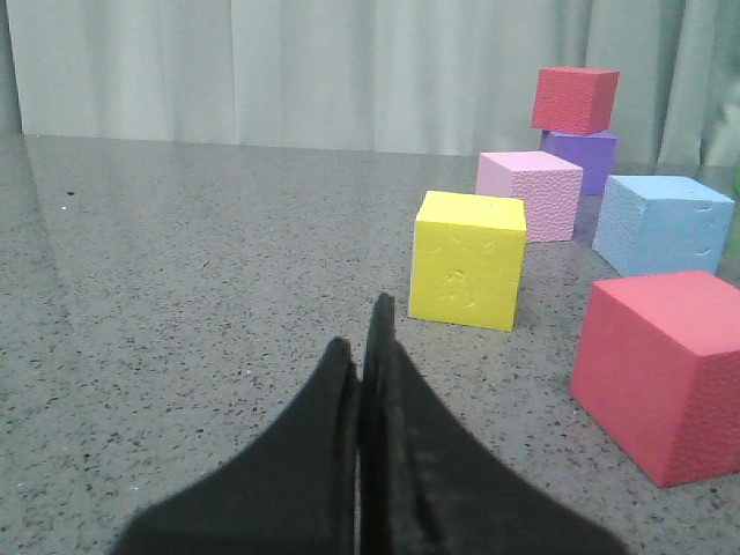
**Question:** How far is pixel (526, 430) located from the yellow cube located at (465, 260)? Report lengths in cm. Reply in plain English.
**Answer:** The actual distance between pixel (526, 430) and the yellow cube located at (465, 260) is close to 10.0 centimeters.

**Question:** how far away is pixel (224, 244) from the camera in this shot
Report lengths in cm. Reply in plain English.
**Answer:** From the viewpoint of this photo, pixel (224, 244) is 43.0 centimeters away.

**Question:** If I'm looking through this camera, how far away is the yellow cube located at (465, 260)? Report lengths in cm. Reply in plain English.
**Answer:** Along the camera's viewing axis, the yellow cube located at (465, 260) is 31.2 centimeters out.

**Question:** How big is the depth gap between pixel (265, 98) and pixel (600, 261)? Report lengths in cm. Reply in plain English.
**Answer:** Subtracting the depth of pixel (600, 261) from that of pixel (265, 98) gives 31.1 centimeters.

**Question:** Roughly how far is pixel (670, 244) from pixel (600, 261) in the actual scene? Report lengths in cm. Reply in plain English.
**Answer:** Pixel (600, 261) lies at a distance from pixel (670, 244) of about 5.2 centimeters.

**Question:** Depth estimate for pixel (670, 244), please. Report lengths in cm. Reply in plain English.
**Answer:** The distance from the camera to pixel (670, 244) is 38.4 centimeters.

